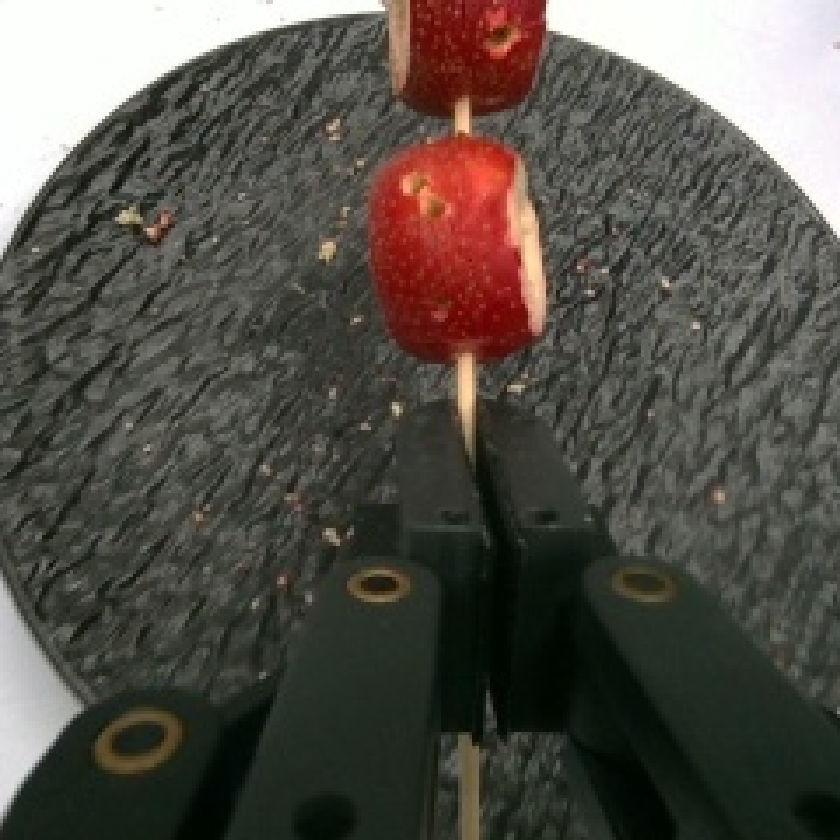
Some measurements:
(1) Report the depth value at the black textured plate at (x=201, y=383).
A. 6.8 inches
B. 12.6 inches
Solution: A. 6.8 inches
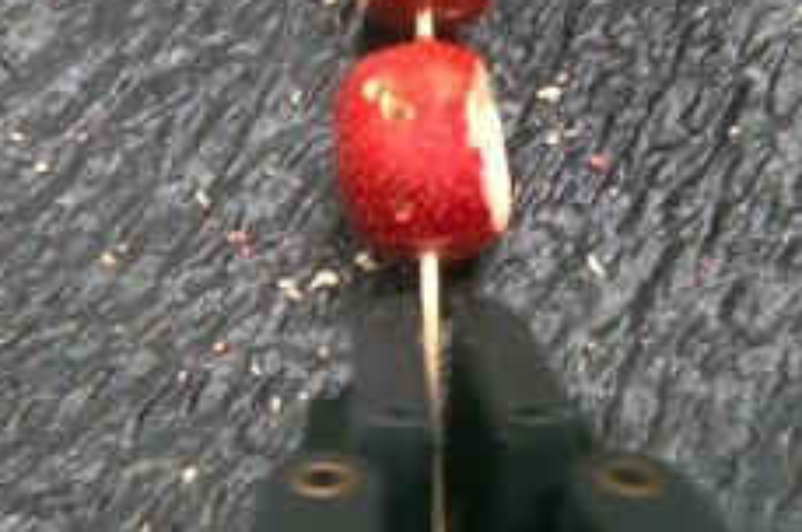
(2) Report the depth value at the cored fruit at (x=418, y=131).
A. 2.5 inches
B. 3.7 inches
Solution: B. 3.7 inches
